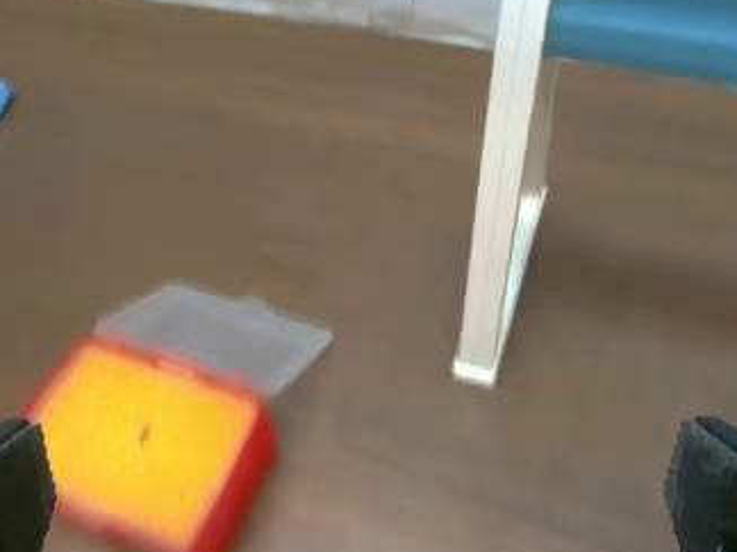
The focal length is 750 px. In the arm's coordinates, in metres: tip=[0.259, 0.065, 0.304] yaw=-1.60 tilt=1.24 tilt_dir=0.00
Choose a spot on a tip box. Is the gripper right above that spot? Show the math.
Tip box: pixel (155, 446)
Going straight down, the gripper lands: below the picture
Gap right in the picture: about -0.130 m
Gap up in the picture: about 0.118 m
Picture right, in the arm's axes = (cos(yaw), sin(yaw)) = (cos(-1.60), sin(-1.60)) = (-0.029, -1.000)
Picture up, in the arm's axes = (-sin(yaw), cos(yaw)) = (1.000, -0.029)
Move = gap right * picture right + gap up * picture up = -0.130 * (-0.029, -1.000) + 0.118 * (1.000, -0.029) = (0.122, 0.127) m
Target = tip + move = (0.259, 0.065) + (0.122, 0.127) = (0.381, 0.192) m
Distance to move = sqrt(0.122^2 + 0.127^2) = 0.176 m
Lined up (within 0.02 m)? 0.176 >= 0.02, so no
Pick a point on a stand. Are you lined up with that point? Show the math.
Stand: pixel (512, 128)
Going straight down, the gripper lands: below the picture
Gap right in the picture: about 0.056 m
Gap up in the picture: about 0.221 m
Picture right, in the arm's axes = (cos(yaw), sin(yaw)) = (cos(-1.60), sin(-1.60)) = (-0.029, -1.000)
Picture up, in the arm's axes = (-sin(yaw), cos(yaw)) = (1.000, -0.029)
Move = gap right * picture right + gap up * picture up = 0.056 * (-0.029, -1.000) + 0.221 * (1.000, -0.029) = (0.219, -0.062) m
Target = tip + move = (0.259, 0.065) + (0.219, -0.062) = (0.478, 0.003) m
Distance to move = sqrt(0.219^2 + (-0.062)^2) = 0.228 m
Lined up (within 0.02 m)? 0.228 >= 0.02, so no
